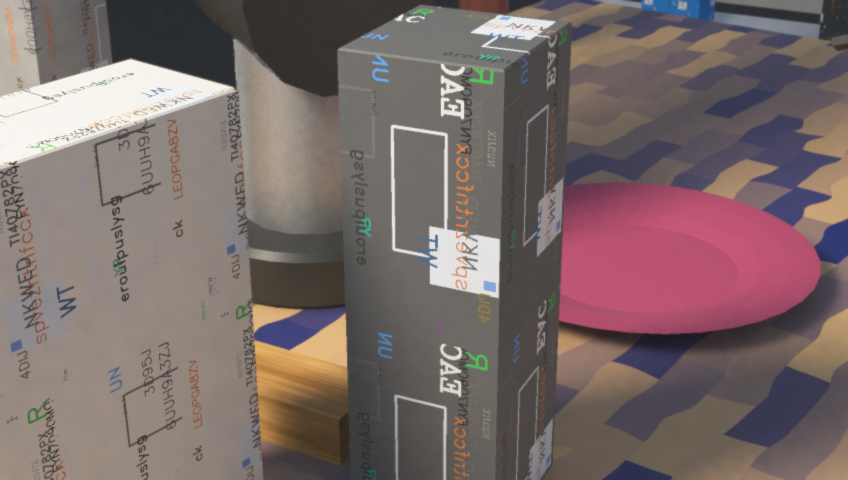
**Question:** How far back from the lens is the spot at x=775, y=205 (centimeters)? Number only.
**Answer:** 87.8

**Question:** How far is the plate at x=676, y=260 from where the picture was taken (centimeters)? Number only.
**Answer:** 79.1

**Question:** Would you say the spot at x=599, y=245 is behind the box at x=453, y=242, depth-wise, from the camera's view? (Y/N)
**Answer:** Y

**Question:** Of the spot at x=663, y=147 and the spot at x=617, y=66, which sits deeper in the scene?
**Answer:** spot at x=617, y=66

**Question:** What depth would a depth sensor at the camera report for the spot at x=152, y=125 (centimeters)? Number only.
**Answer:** 45.4

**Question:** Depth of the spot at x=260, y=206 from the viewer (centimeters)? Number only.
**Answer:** 75.7

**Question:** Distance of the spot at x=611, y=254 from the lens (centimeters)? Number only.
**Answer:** 79.9

